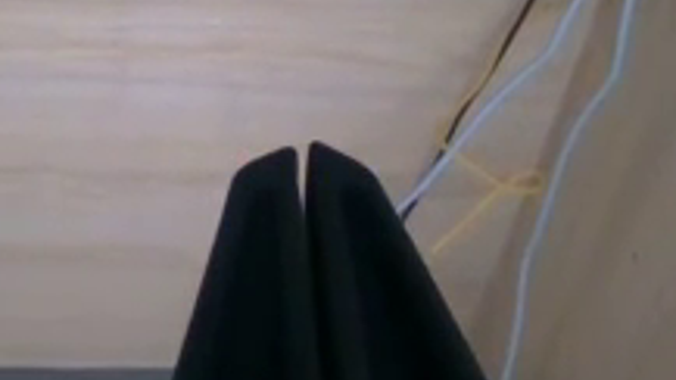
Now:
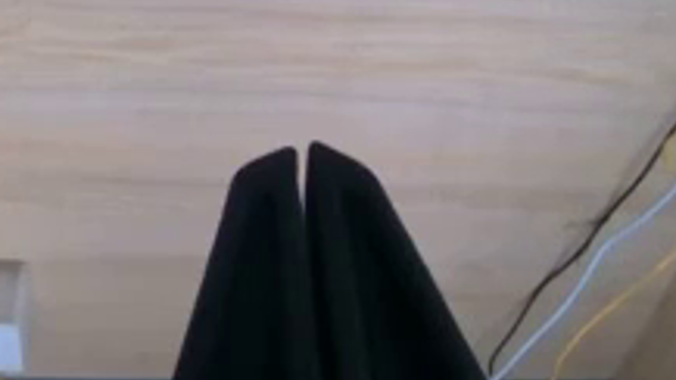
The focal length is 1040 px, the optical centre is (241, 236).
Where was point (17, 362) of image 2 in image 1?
out of view
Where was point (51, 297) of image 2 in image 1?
out of view
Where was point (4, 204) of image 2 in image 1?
out of view
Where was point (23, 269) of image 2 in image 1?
out of view
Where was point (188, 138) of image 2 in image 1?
out of view
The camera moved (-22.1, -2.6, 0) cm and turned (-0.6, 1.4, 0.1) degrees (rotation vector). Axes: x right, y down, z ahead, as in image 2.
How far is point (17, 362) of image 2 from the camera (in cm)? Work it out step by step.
In image 1: out of view, so can't triangulate
Depth by eye ≈ 103.6 cm
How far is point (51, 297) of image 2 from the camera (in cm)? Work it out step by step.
In image 1: out of view, so can't triangulate
Depth by eye ≈ 110.0 cm
